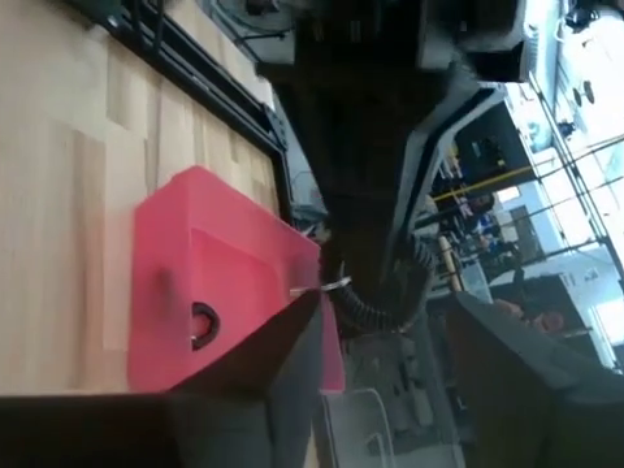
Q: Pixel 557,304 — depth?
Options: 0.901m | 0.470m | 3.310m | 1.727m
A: 3.310m
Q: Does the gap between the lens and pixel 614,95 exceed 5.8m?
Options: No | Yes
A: No
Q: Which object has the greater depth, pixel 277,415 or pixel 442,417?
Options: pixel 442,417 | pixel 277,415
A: pixel 442,417
